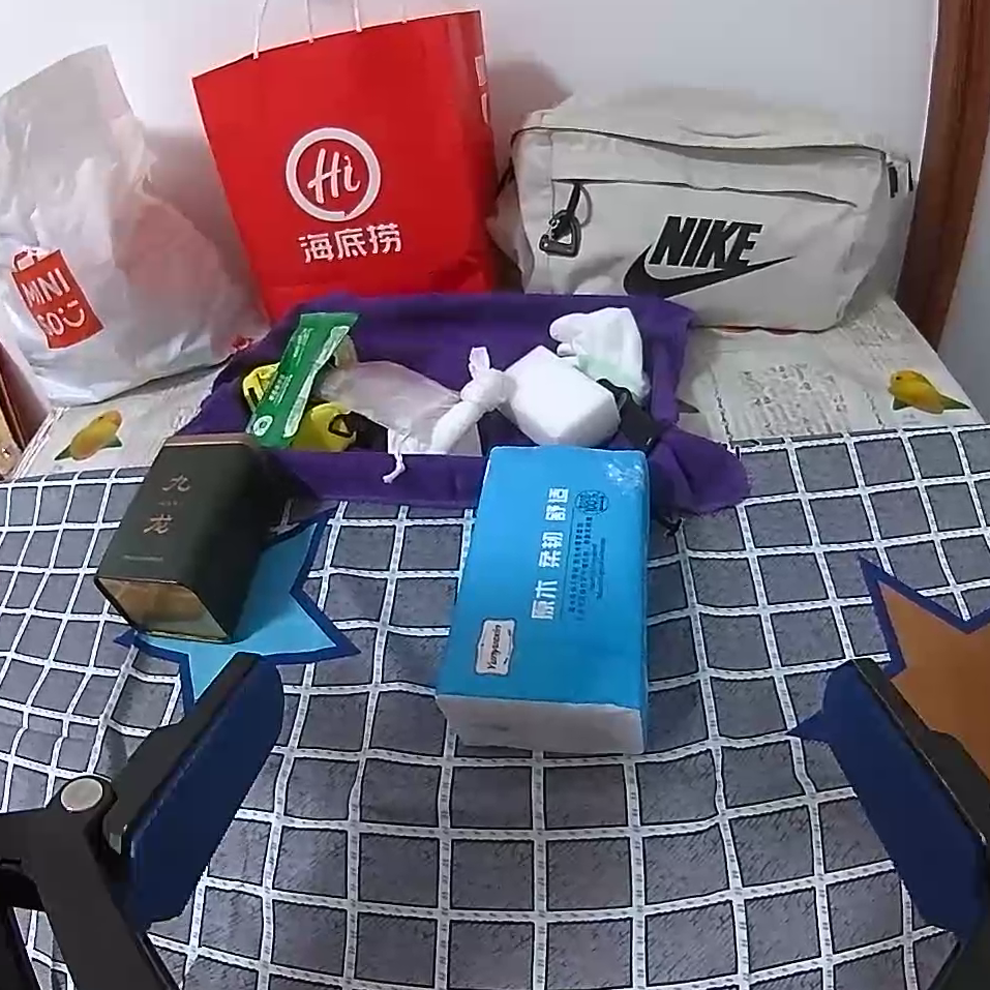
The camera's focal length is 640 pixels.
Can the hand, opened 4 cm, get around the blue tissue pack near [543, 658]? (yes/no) No
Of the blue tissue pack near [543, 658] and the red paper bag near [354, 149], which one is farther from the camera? The red paper bag
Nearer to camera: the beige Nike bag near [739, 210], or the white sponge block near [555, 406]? The white sponge block
